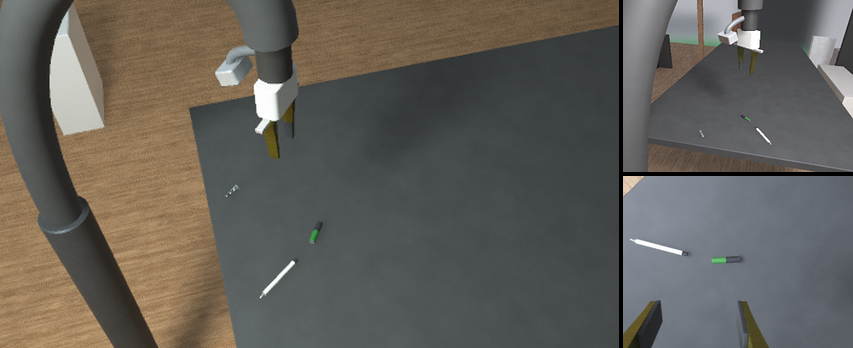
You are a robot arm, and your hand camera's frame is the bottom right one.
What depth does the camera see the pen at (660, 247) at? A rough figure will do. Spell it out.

thirty-one centimetres

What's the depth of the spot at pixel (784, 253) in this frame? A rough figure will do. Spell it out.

thirty-four centimetres

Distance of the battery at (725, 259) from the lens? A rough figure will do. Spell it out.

thirty-two centimetres

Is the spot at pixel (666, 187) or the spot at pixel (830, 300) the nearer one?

the spot at pixel (666, 187)

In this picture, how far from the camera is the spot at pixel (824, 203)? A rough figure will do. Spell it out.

thirty-two centimetres

